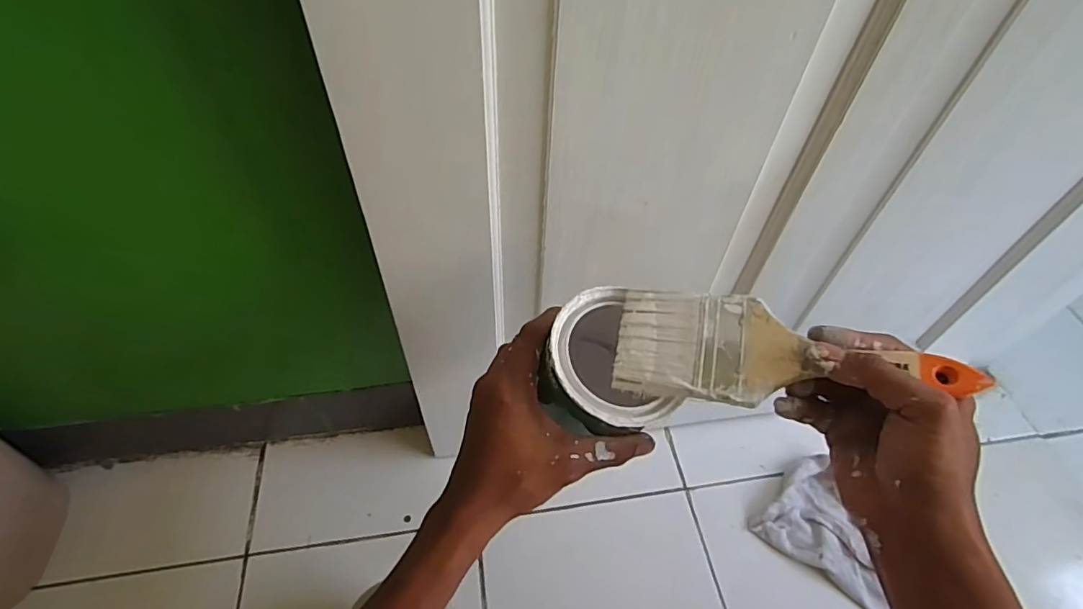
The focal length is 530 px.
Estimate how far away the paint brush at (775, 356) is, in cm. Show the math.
Opposite edges: (617, 336), (993, 380)
Physical size across the line of sight ≈ 23.8 cm
Apparent size = √((993 - 617)² + (380 - 336)²) = 379 px
Depth = focal length · physical size / apparent size = 530 · 23.8 / 379 = 33.3 cm
